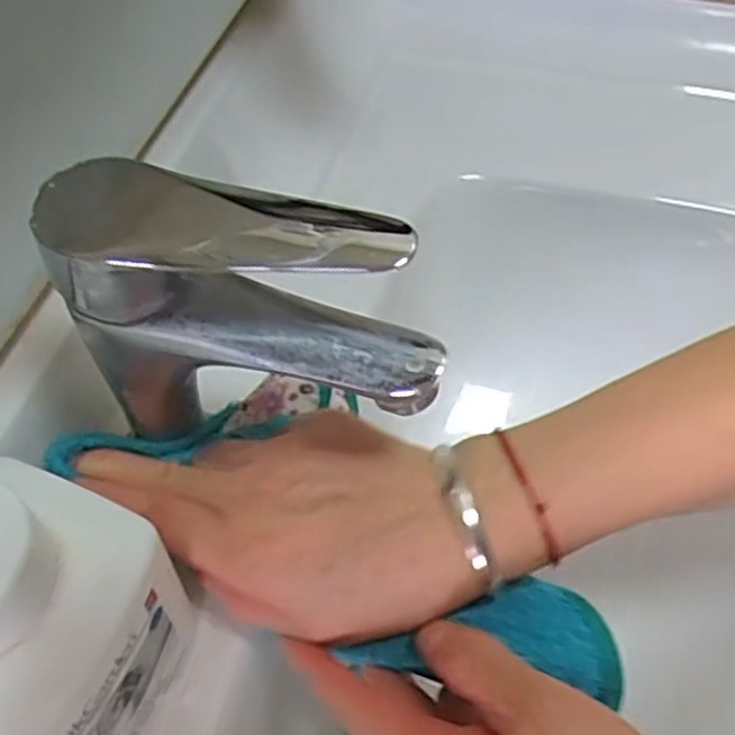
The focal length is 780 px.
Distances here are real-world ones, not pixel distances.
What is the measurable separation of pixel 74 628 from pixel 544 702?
0.450 feet

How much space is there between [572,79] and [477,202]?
12.3cm

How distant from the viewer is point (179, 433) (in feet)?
1.06

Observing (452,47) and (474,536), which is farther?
(452,47)

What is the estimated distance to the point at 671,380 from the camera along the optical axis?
28.6cm

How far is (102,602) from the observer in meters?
0.23

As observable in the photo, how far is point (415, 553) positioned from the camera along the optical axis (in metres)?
0.27

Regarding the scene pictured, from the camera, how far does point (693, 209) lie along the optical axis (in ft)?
1.55

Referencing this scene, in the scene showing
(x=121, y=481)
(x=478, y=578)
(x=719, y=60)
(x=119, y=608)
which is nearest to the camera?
(x=119, y=608)

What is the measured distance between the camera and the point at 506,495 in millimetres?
276

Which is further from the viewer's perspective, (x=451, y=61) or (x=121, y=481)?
(x=451, y=61)

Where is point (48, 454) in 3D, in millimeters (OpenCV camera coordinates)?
(-131, 36, 322)

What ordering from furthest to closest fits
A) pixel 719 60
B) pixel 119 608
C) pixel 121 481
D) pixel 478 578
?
1. pixel 719 60
2. pixel 121 481
3. pixel 478 578
4. pixel 119 608

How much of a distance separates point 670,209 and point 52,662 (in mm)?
416

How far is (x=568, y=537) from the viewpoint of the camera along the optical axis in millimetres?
271

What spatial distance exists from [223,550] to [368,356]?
9.3 centimetres

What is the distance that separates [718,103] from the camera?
1.706 feet

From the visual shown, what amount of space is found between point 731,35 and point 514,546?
42.5cm

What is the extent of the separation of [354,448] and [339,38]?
1.091 feet

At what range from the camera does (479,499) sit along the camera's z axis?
0.28m

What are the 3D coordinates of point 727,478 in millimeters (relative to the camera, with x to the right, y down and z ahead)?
(124, 38, 270)

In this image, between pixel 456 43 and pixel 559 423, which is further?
pixel 456 43

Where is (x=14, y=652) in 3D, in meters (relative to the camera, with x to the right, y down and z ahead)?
(-0.095, 0.077, 0.211)
